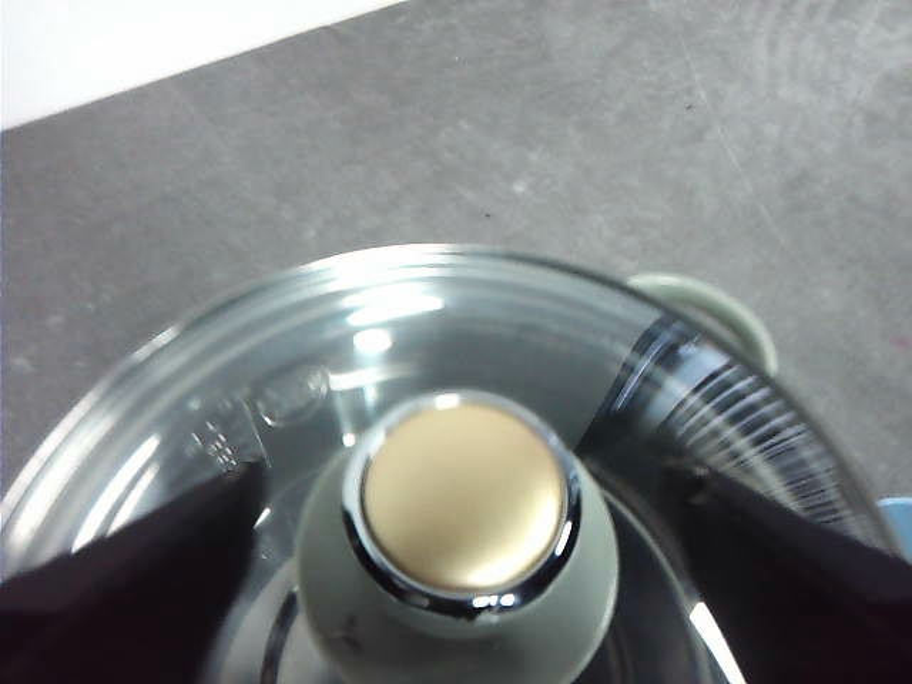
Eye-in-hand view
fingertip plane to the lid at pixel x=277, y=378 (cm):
8.3
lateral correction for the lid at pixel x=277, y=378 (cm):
left: 6.3
